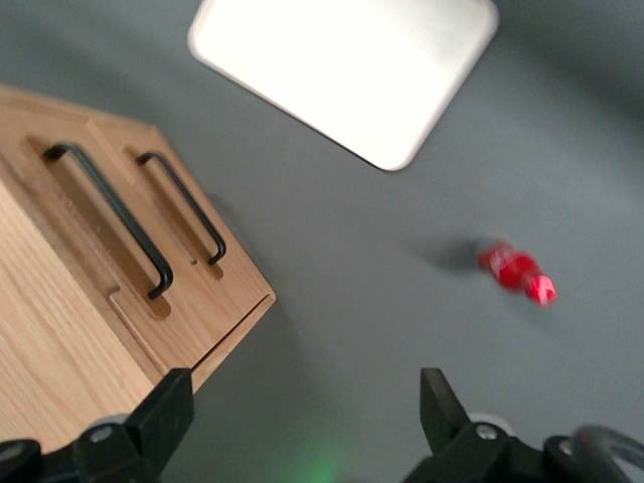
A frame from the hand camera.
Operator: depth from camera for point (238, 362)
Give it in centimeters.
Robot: I'd estimate 67.2 cm.
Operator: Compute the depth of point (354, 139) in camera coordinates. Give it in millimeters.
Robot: Its depth is about 586 mm.
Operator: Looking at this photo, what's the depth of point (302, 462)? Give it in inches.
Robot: It's 27.1 in away.
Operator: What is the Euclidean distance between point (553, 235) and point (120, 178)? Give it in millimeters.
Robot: Approximately 595 mm.
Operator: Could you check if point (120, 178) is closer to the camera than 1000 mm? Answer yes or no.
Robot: yes
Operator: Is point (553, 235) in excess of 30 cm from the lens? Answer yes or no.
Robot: yes
